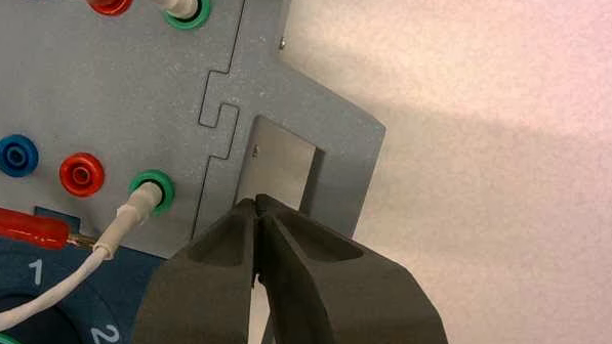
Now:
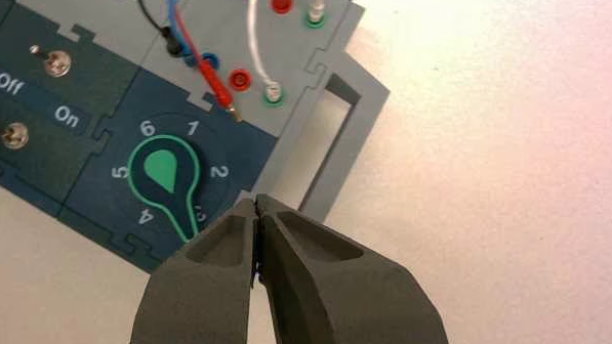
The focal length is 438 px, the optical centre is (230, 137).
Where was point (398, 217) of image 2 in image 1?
[443, 238]
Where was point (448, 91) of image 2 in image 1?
[504, 10]
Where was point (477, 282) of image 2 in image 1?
[585, 308]
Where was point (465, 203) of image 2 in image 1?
[555, 195]
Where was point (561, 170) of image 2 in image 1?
out of view
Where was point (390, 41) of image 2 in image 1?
out of view
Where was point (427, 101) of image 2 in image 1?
[468, 39]
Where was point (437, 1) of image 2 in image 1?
out of view
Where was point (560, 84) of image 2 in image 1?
out of view
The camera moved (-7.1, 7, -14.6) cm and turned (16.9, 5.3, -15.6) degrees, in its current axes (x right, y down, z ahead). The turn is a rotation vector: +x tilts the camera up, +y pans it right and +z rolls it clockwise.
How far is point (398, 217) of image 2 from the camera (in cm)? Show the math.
In image 1: (443, 238)
Lens distortion: small
With the camera's turn undone = (443, 238) rotated by (-16.9, -5.3, 15.6) degrees = (365, 437)
Disparity in y = 437 - 217 = 220 px
Pixels from centre = 437 - 137 = 300 px
Depth = (focal length * move down - pixels from centre * move ahead) / disparity = (438 * 7 - 300 * (-14.6)) / 220 = (3066 - (-4380)) / 220 = 7446 / 220 = 33.8 cm
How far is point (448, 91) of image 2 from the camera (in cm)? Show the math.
In image 1: (504, 10)
Lens distortion: small
With the camera's turn undone = (504, 10) rotated by (-16.9, -5.3, 15.6) degrees = (452, 211)
Disparity in y = 211 - 91 = 120 px
Pixels from centre = 211 - 137 = 74 px
Depth = (focal length * move down - pixels from centre * move ahead) / disparity = (438 * 7 - 74 * (-14.6)) / 120 = (3066 - (-1080.4)) / 120 = 4146.4 / 120 = 34.6 cm
